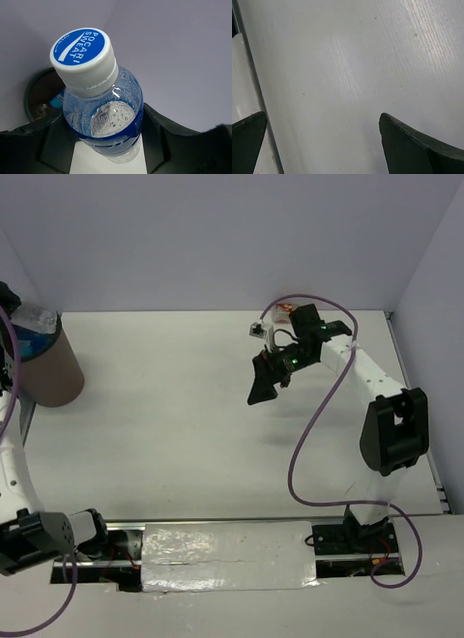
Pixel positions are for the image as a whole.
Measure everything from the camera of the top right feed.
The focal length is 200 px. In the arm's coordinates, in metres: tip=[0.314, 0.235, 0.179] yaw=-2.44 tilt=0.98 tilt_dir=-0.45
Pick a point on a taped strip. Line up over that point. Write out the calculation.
Taped strip: at (234, 83)
Going straight down, the gripper lands at: (382, 104)
Offset right in the image ≈ -0.362 m
Offset up in the image ≈ 0.035 m
Image right, in the arm's axes = (cos(yaw), sin(yaw)) = (cos(-2.44), sin(-2.44)) = (-0.764, -0.645)
Image up, in the arm's axes = (-sin(yaw), cos(yaw)) = (0.645, -0.764)
Move = offset right × image right + offset up × image up = -0.362 × (-0.764, -0.645) + 0.035 × (0.645, -0.764) = (0.299, 0.207) m
Goal = tip + move = (0.314, 0.235) + (0.299, 0.207) = (0.613, 0.442) m
Distance to move = √(0.299² + 0.207²) = 0.364 m
Lined up to begin with (within 0.02 m)? 0.364 ≥ 0.02, so no
